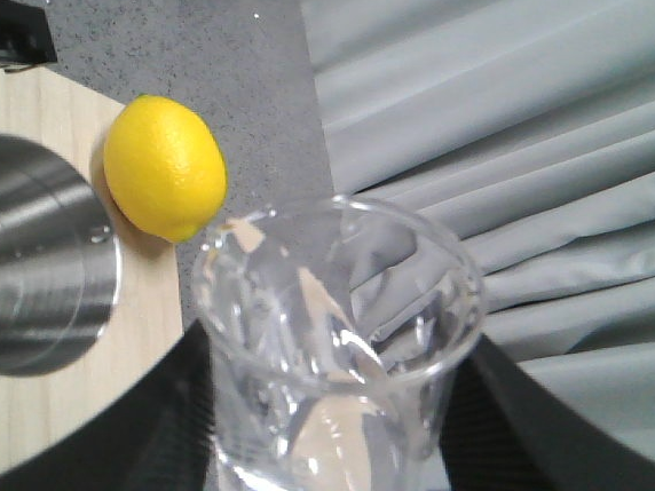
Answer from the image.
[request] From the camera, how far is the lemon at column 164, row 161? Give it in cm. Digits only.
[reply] 30.4
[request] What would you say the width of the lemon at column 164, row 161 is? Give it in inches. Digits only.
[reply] 3.0
